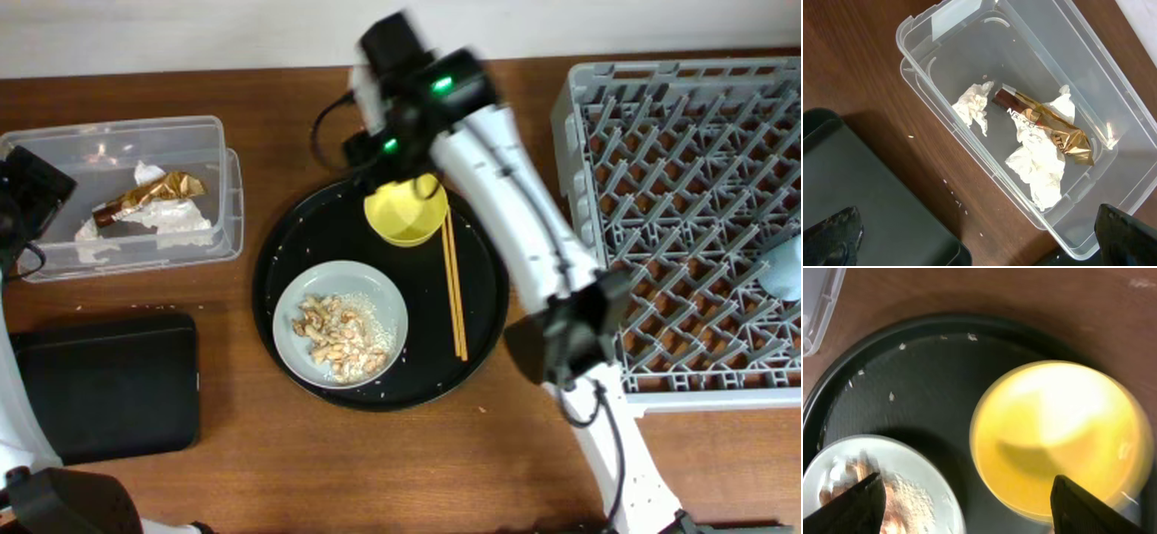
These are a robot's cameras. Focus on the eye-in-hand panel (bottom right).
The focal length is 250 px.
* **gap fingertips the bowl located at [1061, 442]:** 6 in
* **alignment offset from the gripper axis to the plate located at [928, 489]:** Left by 1 in / down by 5 in
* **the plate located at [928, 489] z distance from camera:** 10 in
